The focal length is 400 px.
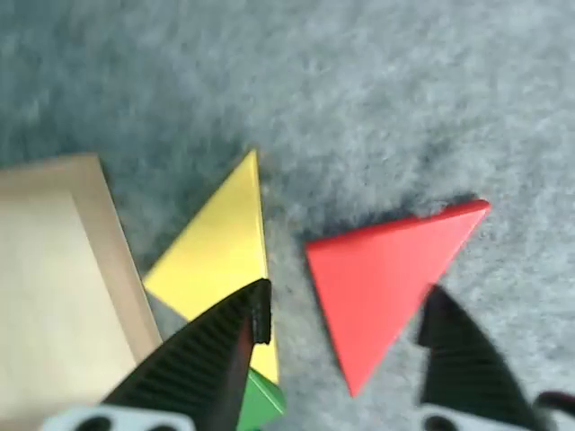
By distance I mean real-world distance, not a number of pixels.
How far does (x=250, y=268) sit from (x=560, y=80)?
0.417 ft

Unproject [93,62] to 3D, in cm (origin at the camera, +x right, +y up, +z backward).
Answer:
(-7.2, 5.4, -14.4)

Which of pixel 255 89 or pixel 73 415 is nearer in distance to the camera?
pixel 73 415

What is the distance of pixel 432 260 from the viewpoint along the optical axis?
0.153 m

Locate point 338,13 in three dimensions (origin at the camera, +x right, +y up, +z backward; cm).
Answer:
(1.3, 6.7, -13.5)

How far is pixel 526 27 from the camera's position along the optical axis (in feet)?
0.437

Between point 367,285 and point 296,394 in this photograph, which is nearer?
point 367,285

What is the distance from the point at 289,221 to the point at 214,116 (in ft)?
0.158

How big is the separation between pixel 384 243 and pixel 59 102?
130 mm

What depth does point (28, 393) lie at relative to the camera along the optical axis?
0.616 feet

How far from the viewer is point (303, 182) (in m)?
0.153

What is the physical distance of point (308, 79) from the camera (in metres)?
0.142

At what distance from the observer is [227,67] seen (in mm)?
142

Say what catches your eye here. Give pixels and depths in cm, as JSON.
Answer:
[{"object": "red triangle", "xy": [387, 268], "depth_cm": 15.5}]

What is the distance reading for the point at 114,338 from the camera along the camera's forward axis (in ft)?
0.570

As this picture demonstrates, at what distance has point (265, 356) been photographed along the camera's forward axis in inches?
6.54

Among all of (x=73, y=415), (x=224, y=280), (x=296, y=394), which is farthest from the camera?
(x=296, y=394)

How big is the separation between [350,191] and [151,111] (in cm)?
7.9
